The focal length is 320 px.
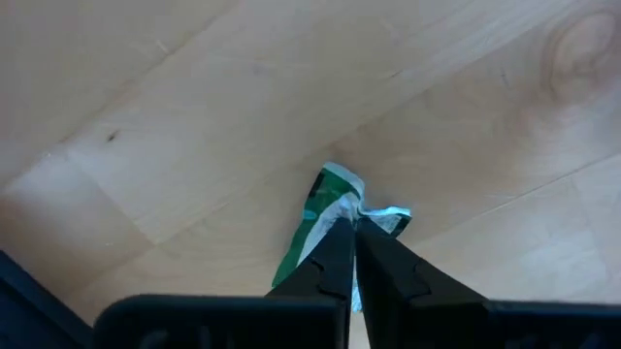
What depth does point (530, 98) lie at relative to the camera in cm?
10.0

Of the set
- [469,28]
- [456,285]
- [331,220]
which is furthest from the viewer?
[331,220]

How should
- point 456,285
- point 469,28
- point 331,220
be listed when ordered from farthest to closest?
point 331,220 → point 469,28 → point 456,285

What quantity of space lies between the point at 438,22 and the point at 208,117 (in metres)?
0.078

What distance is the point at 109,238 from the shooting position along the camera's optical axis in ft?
0.410

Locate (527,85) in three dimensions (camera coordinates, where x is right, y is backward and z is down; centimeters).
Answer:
(6.8, -9.9, -2.9)

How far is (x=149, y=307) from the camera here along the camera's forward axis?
0.114ft

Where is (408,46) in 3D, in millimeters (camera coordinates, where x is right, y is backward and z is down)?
(29, -95, -40)

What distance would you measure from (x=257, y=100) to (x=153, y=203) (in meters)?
0.056

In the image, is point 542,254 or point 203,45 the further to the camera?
point 542,254

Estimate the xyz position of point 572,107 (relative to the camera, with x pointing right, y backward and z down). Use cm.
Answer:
(8.5, -10.1, -2.3)

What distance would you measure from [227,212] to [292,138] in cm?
3.9

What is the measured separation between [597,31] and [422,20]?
5.2 centimetres

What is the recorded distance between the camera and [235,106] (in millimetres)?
104

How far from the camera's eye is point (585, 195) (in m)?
0.113

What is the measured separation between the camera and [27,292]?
0.135m

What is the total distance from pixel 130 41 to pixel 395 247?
100 mm

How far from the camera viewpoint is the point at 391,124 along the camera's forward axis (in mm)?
104

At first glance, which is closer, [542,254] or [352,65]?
[352,65]

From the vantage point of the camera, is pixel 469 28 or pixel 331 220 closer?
pixel 469 28

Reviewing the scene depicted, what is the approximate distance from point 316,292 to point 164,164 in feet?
0.261

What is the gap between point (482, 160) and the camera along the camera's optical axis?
0.107 m

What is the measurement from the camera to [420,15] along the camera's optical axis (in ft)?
0.302
